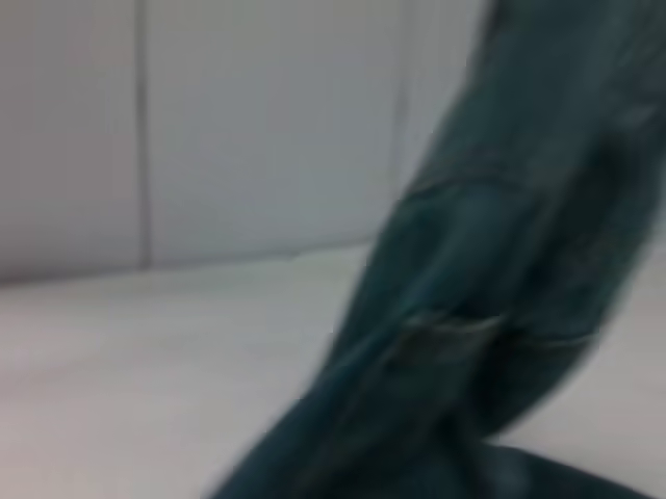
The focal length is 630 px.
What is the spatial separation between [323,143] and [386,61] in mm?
151

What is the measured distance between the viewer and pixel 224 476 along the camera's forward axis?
1.065 feet

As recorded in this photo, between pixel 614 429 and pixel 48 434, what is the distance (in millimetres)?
338

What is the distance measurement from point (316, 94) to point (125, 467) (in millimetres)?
620

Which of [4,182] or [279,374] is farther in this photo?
[4,182]

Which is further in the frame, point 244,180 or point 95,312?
point 244,180

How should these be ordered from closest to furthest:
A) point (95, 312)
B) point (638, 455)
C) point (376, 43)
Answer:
point (638, 455)
point (95, 312)
point (376, 43)

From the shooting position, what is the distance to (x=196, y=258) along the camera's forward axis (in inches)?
32.25

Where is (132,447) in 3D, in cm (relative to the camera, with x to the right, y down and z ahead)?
(-11.5, 10.9, 35.4)

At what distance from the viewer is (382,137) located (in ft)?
3.041

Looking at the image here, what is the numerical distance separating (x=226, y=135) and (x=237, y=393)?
454mm

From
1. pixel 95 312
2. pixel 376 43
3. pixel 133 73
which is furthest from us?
pixel 376 43

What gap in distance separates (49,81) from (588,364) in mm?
606

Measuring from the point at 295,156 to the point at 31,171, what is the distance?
32.3cm

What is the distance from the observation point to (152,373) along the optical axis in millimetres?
458

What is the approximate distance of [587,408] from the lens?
423 mm

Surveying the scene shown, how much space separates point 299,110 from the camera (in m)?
0.847

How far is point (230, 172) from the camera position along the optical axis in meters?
0.818

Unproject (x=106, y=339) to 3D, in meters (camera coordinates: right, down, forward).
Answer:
(-0.194, 0.074, 0.528)

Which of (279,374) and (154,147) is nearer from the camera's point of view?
(279,374)

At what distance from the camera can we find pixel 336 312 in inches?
24.30

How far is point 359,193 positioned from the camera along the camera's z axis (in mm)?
931

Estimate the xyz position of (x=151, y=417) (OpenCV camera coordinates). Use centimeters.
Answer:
(-11.6, 10.2, 39.0)
